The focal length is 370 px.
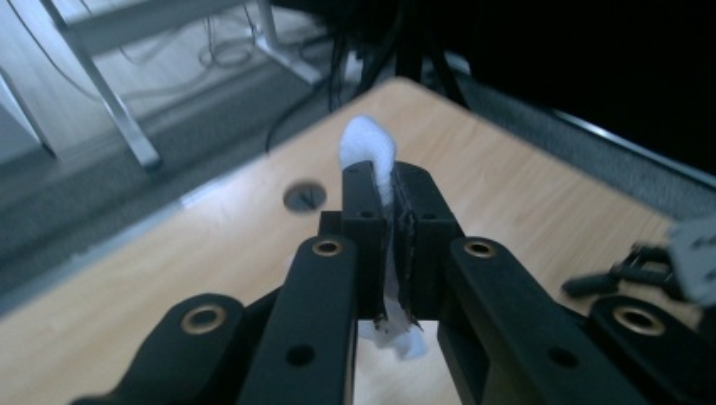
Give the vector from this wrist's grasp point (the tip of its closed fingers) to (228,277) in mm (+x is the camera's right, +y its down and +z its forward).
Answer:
(-134, 70, 240)

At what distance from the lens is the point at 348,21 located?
1.46 meters

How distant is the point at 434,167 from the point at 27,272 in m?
1.31

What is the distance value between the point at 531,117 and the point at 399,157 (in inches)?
49.52

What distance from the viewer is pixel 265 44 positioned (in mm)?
1872

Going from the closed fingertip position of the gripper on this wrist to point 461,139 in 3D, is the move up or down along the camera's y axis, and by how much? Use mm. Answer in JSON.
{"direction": "up", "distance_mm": 83}

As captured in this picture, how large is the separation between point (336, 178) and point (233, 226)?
127 mm

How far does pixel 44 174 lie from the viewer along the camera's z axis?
4.443 feet

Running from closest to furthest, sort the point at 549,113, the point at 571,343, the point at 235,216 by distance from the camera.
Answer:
the point at 571,343 < the point at 235,216 < the point at 549,113

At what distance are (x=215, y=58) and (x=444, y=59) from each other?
118.2 cm

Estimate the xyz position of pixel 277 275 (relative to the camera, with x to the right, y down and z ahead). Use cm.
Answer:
(-7.7, 7.0, 35.2)

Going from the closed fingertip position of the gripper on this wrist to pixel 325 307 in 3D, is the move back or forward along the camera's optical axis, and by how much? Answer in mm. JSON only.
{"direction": "back", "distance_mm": 52}

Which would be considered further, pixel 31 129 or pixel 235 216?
pixel 31 129

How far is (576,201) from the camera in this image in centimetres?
39.9

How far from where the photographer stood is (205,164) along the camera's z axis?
4.530 ft

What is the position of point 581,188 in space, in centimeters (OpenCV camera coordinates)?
(25.2, -1.7, 41.1)

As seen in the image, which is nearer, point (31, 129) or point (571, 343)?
point (571, 343)

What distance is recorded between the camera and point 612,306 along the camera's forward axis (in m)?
0.06

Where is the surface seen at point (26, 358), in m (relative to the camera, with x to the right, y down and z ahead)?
(-0.281, 0.132, 0.309)

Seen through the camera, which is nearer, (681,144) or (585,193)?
(585,193)

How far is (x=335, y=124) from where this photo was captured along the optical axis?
491 mm

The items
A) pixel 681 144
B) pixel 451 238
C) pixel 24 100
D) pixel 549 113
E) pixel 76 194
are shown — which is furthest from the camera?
pixel 24 100

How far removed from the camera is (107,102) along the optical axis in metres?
1.42

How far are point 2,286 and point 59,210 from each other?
28.2 centimetres

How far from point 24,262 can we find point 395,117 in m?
1.29

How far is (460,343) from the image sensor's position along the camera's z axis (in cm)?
7.6

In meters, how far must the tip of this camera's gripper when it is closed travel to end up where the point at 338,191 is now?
0.31
